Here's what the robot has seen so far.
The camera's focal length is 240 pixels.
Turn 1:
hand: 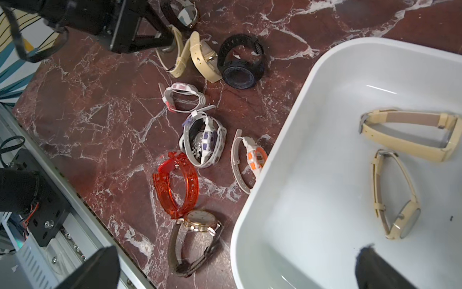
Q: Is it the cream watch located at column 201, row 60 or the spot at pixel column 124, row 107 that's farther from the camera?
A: spot at pixel column 124, row 107
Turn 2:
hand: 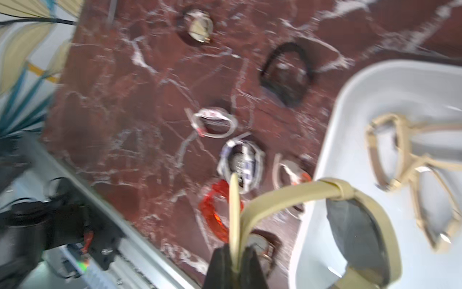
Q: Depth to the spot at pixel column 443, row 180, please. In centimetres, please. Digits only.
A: 24.4
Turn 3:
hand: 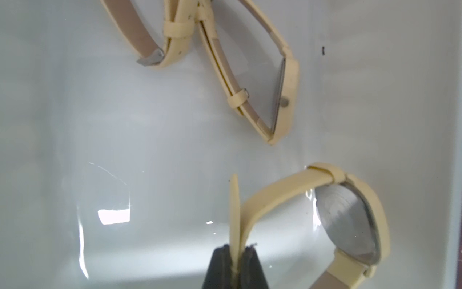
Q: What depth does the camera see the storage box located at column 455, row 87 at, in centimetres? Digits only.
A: 8.0
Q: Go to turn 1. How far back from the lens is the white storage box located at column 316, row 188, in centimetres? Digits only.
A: 26.7
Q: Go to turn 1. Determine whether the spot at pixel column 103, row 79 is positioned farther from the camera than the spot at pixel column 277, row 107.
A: yes
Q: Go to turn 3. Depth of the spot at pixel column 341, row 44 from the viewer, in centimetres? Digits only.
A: 12.9
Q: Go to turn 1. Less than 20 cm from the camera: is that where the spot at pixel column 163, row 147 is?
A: no
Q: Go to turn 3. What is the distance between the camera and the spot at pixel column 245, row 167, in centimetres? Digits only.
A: 13.6
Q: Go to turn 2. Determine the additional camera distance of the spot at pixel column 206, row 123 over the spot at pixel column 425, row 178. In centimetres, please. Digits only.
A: 12.1
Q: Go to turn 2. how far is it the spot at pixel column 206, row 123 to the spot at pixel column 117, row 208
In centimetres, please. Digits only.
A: 22.7
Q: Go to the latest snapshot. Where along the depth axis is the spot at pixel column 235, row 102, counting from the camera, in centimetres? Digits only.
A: 11.3
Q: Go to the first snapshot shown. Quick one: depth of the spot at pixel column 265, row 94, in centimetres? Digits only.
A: 31.8
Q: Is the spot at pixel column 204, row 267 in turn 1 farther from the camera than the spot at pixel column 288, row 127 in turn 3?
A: yes
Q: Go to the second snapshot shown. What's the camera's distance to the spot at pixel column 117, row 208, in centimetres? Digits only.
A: 45.0
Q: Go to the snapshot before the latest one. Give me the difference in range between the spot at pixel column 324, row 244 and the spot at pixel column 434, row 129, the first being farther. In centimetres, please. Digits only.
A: 4.9
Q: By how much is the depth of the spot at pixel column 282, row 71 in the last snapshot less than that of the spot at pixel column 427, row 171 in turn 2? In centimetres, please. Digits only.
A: 14.5
